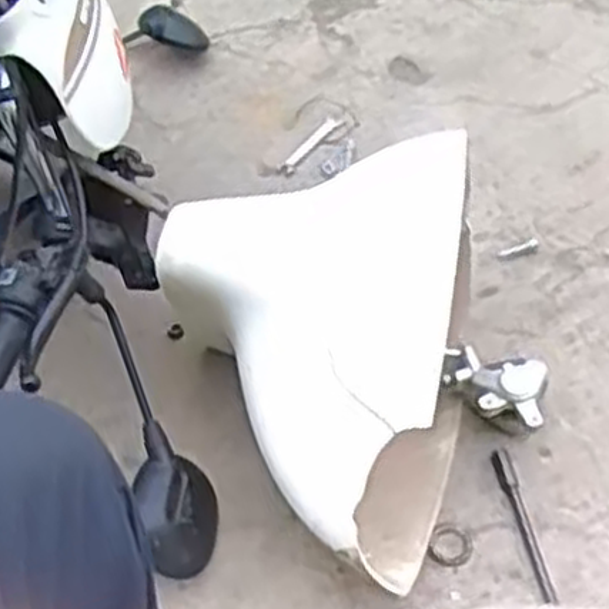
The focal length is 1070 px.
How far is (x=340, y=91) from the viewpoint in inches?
54.63

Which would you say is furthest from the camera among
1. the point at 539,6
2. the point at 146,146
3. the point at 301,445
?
the point at 539,6

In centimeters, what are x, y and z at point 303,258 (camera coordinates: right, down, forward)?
(-0.2, -4.1, 96.2)

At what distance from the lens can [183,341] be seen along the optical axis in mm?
1138

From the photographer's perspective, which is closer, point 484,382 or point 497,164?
point 484,382

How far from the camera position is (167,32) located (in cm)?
142.3

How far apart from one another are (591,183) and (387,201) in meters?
0.397

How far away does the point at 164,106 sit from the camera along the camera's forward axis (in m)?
1.372

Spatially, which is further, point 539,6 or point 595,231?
point 539,6

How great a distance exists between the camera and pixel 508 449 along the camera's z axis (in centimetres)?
104.1

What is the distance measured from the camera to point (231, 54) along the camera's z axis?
4.687ft

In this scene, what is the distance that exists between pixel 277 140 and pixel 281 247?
1.320 feet

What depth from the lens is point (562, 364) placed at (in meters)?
1.112

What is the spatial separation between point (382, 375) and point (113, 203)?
0.315 meters

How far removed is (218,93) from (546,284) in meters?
0.490

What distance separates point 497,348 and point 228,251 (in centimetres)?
33.3

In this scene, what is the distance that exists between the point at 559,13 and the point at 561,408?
2.104 feet

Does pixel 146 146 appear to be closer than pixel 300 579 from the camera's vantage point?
No

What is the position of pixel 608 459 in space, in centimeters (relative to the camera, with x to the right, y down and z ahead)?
(28.3, 14.5, 104.5)

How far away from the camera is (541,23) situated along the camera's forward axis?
4.799 ft

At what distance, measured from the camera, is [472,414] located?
3.462ft

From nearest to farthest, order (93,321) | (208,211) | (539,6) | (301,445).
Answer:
1. (301,445)
2. (208,211)
3. (93,321)
4. (539,6)

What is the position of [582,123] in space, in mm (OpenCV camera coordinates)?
(337, -222, 1336)
